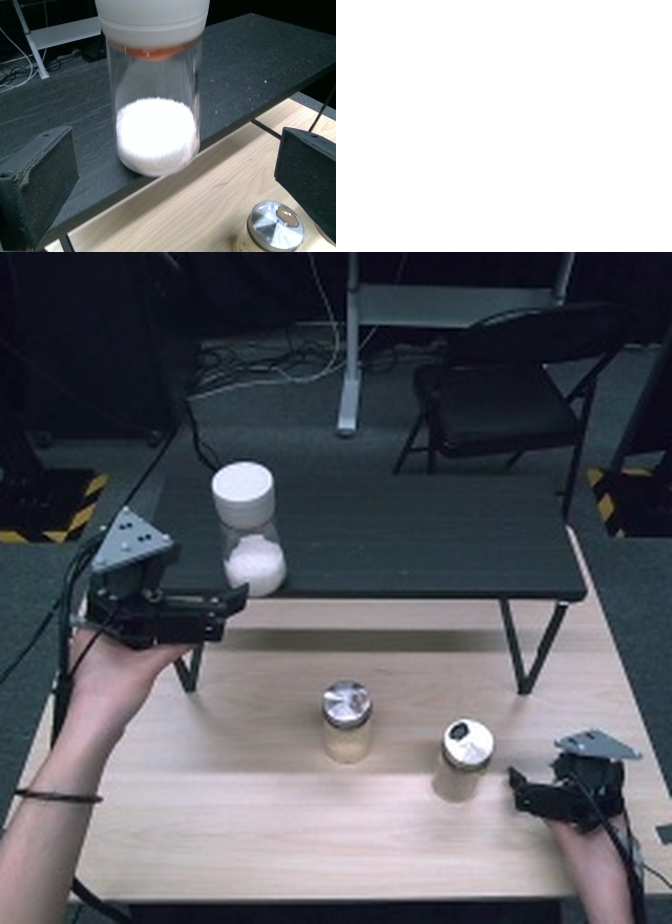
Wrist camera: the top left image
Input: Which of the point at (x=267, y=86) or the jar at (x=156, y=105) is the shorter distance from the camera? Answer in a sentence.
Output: Between the point at (x=267, y=86) and the jar at (x=156, y=105), the one closer to the camera is the jar at (x=156, y=105).
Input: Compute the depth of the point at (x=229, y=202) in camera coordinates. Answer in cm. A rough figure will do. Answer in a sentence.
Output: Relative to the camera, the point at (x=229, y=202) sits at a depth of 40 cm.
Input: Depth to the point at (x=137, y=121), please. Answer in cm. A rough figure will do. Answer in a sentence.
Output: The point at (x=137, y=121) appears at a camera distance of 14 cm.
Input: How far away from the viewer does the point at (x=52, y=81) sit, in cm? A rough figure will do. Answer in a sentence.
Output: The z-distance from the camera to the point at (x=52, y=81) is 28 cm.
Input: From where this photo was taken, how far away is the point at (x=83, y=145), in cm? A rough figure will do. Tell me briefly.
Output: The depth of the point at (x=83, y=145) is 20 cm.
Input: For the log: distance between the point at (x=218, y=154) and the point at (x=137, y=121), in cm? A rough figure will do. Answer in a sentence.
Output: A straight line from the point at (x=218, y=154) to the point at (x=137, y=121) would be 36 cm long.
